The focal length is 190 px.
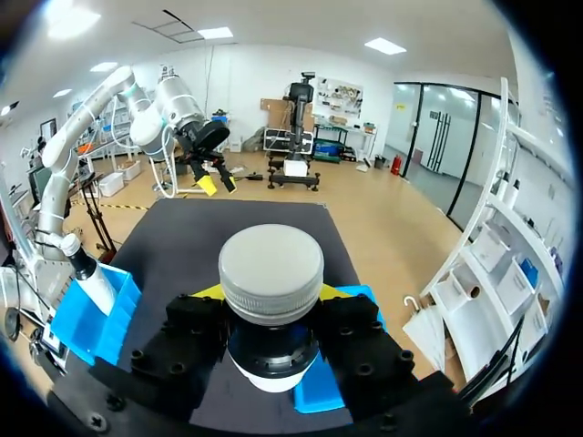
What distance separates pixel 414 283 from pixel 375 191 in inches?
71.65

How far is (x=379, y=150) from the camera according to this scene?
4.335 meters

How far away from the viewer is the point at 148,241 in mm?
472

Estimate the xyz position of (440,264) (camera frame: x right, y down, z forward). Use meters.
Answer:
(1.729, 0.557, 1.508)

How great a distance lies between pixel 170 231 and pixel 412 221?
268.3cm

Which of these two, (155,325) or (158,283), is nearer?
(155,325)

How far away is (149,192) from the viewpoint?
210.7cm

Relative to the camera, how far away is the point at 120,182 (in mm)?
2082

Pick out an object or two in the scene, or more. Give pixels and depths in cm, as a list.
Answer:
- grey cap [271,272]: 6.1 cm

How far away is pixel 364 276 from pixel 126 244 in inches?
62.71

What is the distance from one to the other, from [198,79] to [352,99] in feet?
11.360

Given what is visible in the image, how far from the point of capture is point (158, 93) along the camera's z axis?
36.8 centimetres

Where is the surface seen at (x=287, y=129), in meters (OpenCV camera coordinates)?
(0.114, -1.568, 3.377)

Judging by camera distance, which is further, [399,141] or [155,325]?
[399,141]

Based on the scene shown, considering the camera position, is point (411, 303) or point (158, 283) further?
point (411, 303)

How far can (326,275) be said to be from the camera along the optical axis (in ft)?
1.510

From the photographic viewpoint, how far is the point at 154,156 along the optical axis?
468 mm

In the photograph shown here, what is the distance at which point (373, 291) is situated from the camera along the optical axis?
1.295m
